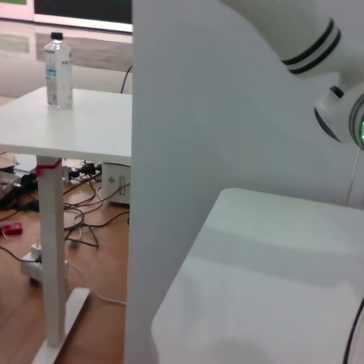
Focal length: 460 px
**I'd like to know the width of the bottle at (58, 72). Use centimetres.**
5.4 cm

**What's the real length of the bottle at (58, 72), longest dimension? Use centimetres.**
16.7 cm

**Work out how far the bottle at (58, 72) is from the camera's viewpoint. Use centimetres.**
99.6 cm

